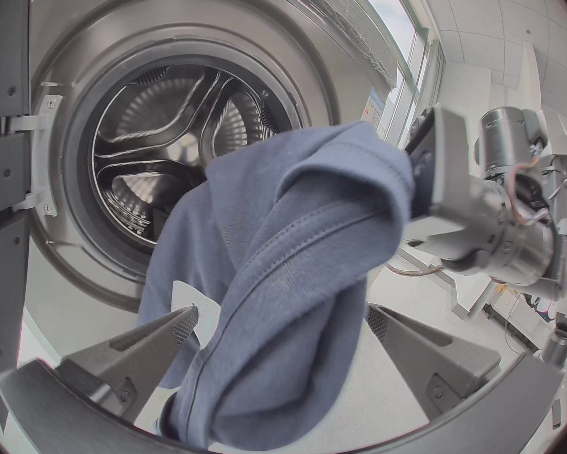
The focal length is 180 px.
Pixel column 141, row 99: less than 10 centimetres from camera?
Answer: no
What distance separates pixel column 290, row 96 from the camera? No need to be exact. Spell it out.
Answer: nineteen centimetres
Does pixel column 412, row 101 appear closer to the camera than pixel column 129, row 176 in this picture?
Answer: no
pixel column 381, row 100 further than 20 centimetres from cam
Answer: yes
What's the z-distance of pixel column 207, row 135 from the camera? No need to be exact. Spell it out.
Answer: forty centimetres
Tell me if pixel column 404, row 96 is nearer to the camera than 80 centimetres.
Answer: no
